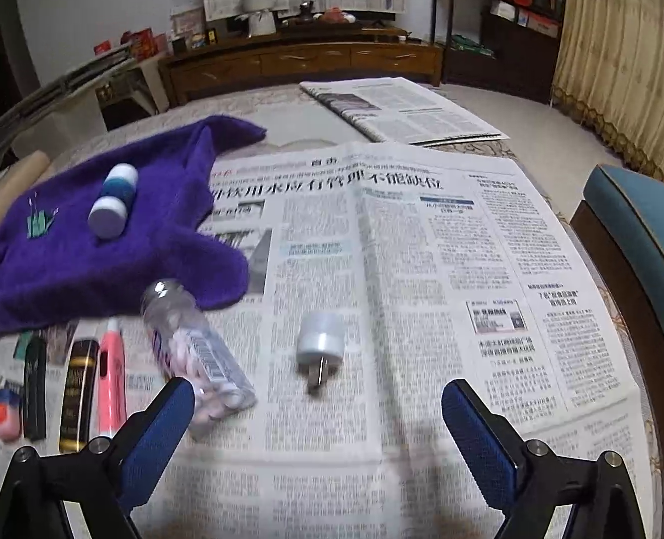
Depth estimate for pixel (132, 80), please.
~145.1 cm.

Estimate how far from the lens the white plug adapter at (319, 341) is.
~14.0 cm.

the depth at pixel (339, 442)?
~12.8 cm.

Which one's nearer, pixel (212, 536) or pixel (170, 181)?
Pixel (212, 536).

